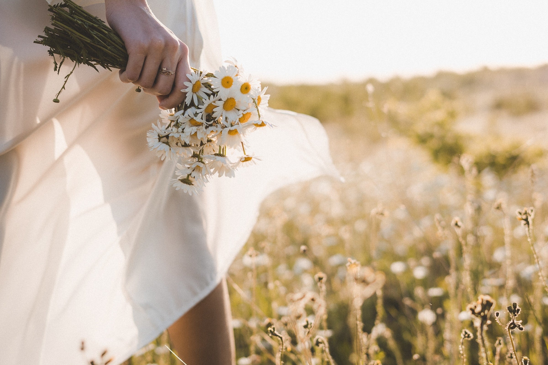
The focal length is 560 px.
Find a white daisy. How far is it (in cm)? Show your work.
Position in the image: (160, 142)
Opposite edges: (152, 123), (169, 160)
Apparent size = sqrt((169 - 152)^2 + (160 - 123)^2) = 41 px
Physical size: about 5.0 cm
Distance from the camera = focal length * physical size / apparent size = 560 * 5.0 / 41 = 68.3 cm
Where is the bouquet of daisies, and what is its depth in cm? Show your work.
Position in the image: (210, 126)
Opposite edges: (173, 185), (248, 75)
Apparent size = sqrt((248 - 173)^2 + (185 - 75)^2) = 133 px
Physical size: about 16.7 cm
Distance from the camera = focal length * physical size / apparent size = 560 * 16.7 / 133 = 70.3 cm
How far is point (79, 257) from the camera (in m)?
0.857
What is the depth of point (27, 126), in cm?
73.6
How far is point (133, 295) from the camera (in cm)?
87.7
